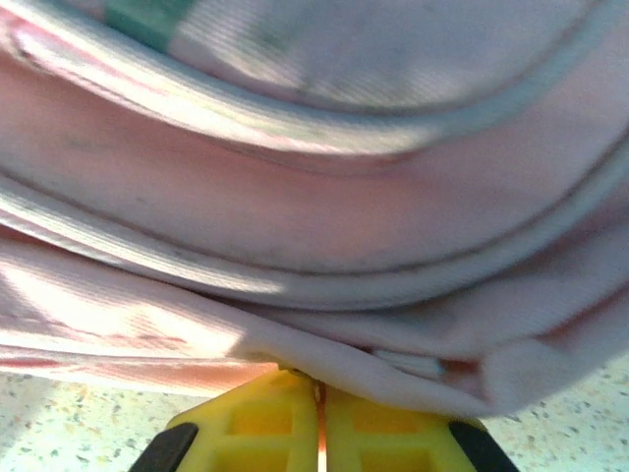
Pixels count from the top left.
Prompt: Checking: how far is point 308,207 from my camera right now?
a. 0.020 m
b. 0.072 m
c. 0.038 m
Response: b

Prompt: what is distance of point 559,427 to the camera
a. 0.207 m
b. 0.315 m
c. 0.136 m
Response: c

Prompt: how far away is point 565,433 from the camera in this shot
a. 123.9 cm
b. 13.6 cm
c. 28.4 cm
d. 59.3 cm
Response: b

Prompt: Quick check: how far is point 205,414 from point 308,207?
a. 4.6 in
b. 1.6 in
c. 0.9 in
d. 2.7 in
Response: b

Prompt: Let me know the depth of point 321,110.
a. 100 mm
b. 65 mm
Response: b

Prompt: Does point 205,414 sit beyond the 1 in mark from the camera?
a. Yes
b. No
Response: a

